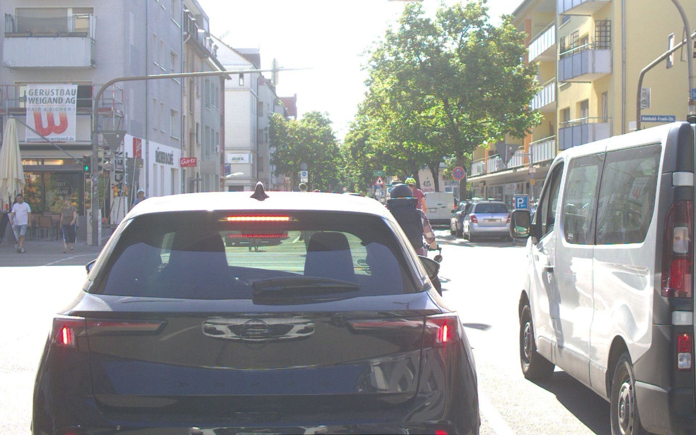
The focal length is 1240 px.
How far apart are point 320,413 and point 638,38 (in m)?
44.2

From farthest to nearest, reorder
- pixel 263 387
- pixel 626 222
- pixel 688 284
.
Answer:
pixel 626 222, pixel 688 284, pixel 263 387

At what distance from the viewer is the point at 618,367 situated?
24.1 ft

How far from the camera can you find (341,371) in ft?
14.9

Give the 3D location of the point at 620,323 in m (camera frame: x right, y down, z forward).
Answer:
(1.61, 0.64, 7.26)

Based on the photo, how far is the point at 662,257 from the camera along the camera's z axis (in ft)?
21.0

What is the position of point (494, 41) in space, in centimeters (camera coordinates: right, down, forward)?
(640, -731, 5323)

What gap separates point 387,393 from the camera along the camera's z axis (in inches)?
179

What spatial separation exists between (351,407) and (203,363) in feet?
2.00

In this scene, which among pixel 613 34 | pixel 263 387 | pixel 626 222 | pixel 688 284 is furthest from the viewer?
pixel 613 34

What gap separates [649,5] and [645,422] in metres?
42.2

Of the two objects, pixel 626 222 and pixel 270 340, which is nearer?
pixel 270 340

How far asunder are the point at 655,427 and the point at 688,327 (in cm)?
75

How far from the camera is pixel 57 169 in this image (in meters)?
44.7

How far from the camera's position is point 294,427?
453 cm

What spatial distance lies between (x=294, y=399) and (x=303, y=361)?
5.7 inches

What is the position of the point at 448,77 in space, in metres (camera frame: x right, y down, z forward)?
(4.45, -5.85, 53.95)

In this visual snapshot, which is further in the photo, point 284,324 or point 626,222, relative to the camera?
point 626,222

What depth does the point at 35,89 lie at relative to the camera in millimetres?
50422

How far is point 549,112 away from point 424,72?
8.66 metres

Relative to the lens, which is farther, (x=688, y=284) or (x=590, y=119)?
(x=590, y=119)

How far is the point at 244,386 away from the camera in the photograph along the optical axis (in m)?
4.53

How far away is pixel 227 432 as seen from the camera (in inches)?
177
